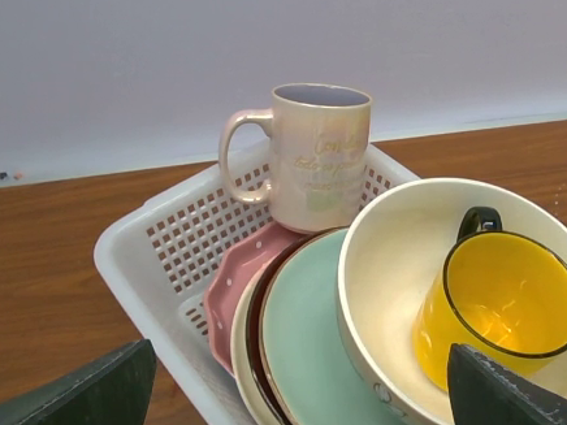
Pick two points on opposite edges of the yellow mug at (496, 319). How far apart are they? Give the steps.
Real span ≈ 7.7 cm
Edge pixels: (437, 277), (551, 359)
Apparent span = √((551 - 437)² + (359 - 277)²) = 140 px
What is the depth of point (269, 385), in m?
0.34
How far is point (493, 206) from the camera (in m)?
0.36
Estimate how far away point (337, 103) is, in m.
0.45
